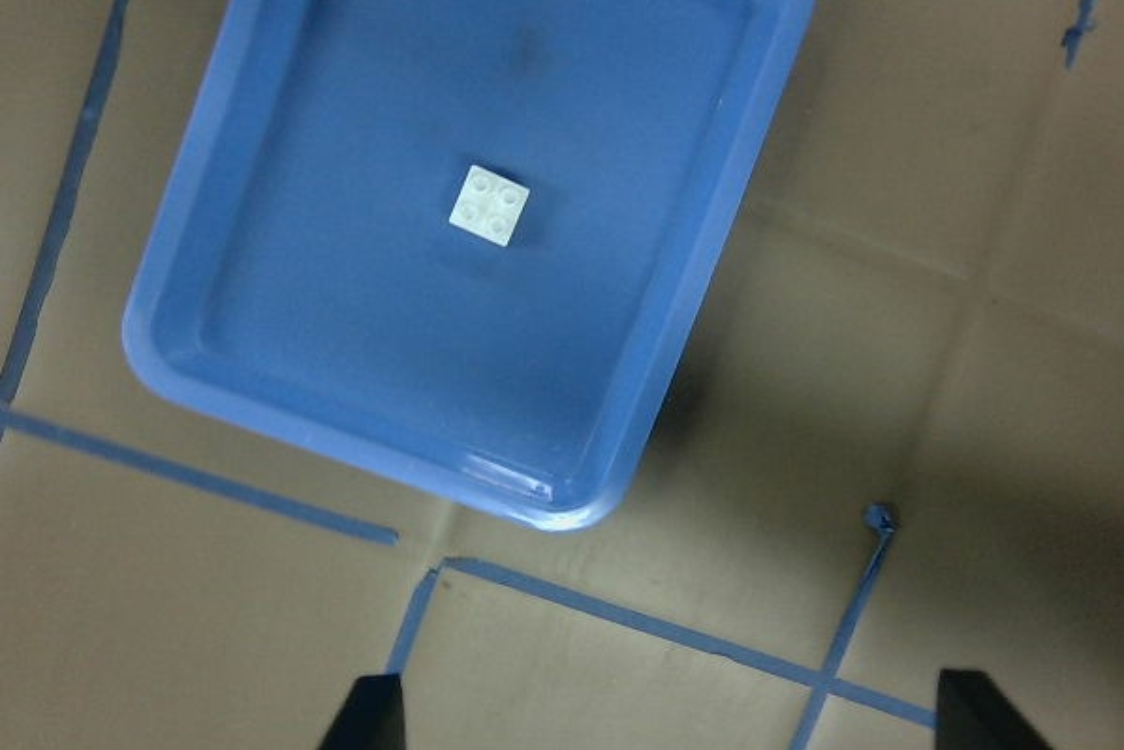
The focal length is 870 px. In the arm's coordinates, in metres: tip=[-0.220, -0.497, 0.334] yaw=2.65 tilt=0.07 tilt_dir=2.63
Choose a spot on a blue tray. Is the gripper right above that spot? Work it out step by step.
Blue tray: at (598, 61)
Going straight down, the gripper lands at: (592, 415)
Gap right in the picture ≈ 0.005 m
Gap up in the picture ≈ 0.184 m
Picture right, in the arm's axes = (cos(yaw), sin(yaw)) = (cos(2.65), sin(2.65)) = (-0.882, 0.472)
Picture up, in the arm's axes = (-sin(yaw), cos(yaw)) = (-0.472, -0.882)
Move = gap right × picture right + gap up × picture up = 0.005 × (-0.882, 0.472) + 0.184 × (-0.472, -0.882) = (-0.091, -0.160) m
Target = tip + move = (-0.220, -0.497) + (-0.091, -0.160) = (-0.311, -0.657) m
Distance to move = √((-0.091)² + (-0.160)²) = 0.184 m
Lined up (within 0.02 m)? 0.184 ≥ 0.02, so no
